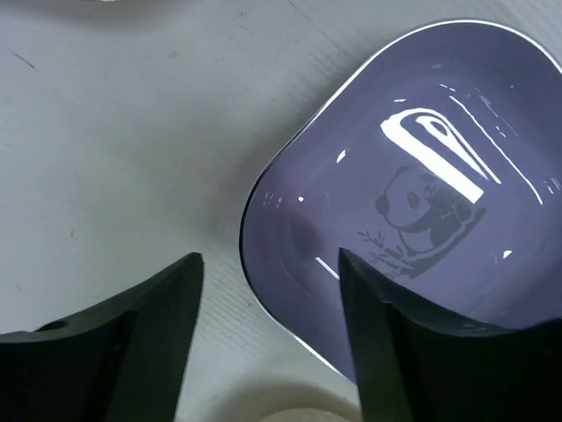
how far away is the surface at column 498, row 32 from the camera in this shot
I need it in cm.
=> approx. 12.0 centimetres
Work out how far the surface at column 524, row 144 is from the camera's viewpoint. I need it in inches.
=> approx. 6.3 inches
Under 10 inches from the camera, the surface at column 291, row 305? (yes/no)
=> yes
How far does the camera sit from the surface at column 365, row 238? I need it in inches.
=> approx. 6.8 inches
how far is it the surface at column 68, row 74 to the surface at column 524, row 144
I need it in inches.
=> approx. 8.3 inches
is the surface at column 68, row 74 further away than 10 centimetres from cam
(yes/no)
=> yes
